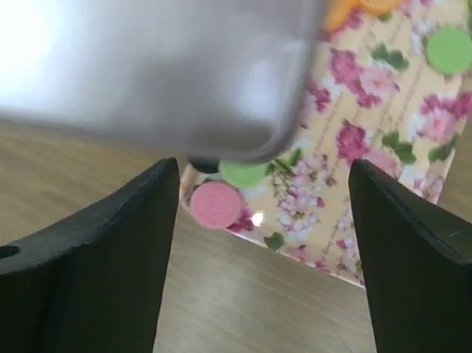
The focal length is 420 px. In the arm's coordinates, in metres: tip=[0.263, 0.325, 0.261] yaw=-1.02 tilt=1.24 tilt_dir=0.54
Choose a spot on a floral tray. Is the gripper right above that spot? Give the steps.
Floral tray: pixel (379, 107)
Spot straight below the gripper: (259, 284)
Error right in the image ≈ 0.120 m
Error up in the image ≈ 0.168 m
Image right, in the arm's axes = (cos(yaw), sin(yaw)) = (cos(-1.02), sin(-1.02)) = (0.523, -0.852)
Image up, in the arm's axes = (-sin(yaw), cos(yaw)) = (0.852, 0.523)
Move = error right · image right + error up · image up = 0.120 · (0.523, -0.852) + 0.168 · (0.852, 0.523) = (0.206, -0.014) m
Target = tip + move = (0.263, 0.325) + (0.206, -0.014) = (0.469, 0.311) m
Distance to move = √(0.206² + (-0.014)²) = 0.206 m
Lined up (within 0.02 m)? 0.206 ≥ 0.02, so no
